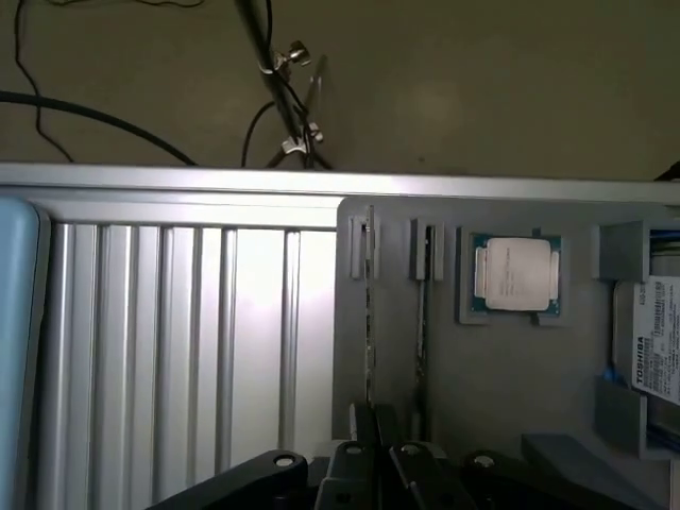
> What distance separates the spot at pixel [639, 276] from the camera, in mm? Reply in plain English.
The distance from the camera to the spot at pixel [639, 276] is 220 mm.
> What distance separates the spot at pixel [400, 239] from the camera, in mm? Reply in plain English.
The distance from the camera to the spot at pixel [400, 239] is 253 mm.
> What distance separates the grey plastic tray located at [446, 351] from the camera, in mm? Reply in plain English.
The distance from the camera to the grey plastic tray located at [446, 351] is 252 mm.
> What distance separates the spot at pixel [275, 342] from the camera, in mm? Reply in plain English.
The distance from the camera to the spot at pixel [275, 342] is 264 mm.
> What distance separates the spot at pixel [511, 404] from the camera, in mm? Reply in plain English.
The distance from the camera to the spot at pixel [511, 404] is 252 mm.
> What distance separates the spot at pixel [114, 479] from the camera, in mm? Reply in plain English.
The distance from the camera to the spot at pixel [114, 479] is 260 mm.
